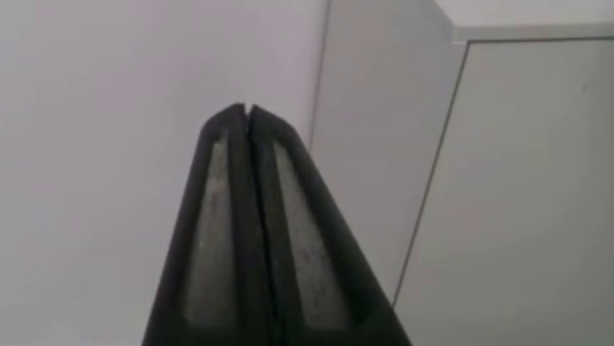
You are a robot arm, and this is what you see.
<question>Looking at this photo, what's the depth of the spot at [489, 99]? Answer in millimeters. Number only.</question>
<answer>405</answer>
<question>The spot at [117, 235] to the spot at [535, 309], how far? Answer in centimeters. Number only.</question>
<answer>48.0</answer>
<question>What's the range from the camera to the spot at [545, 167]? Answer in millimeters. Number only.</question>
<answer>454</answer>
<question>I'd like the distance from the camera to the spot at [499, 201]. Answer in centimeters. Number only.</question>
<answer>46.3</answer>
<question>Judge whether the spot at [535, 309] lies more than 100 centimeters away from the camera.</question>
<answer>no</answer>
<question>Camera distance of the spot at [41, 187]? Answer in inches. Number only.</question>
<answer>28.7</answer>
